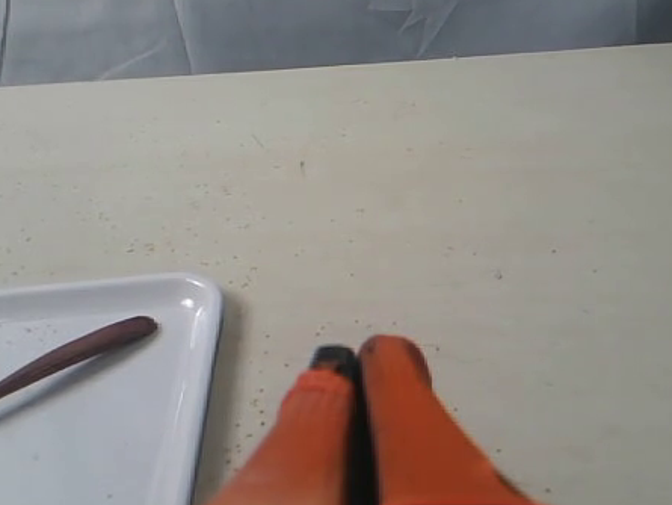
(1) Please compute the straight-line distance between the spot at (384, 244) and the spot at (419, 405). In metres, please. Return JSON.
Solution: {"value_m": 0.346}
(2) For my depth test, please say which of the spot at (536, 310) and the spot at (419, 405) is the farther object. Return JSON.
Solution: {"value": "spot at (536, 310)"}
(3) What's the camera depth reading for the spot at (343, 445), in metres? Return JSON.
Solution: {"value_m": 0.089}
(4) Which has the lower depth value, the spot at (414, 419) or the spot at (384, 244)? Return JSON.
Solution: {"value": "spot at (414, 419)"}
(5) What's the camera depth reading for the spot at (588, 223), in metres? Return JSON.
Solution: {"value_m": 0.436}
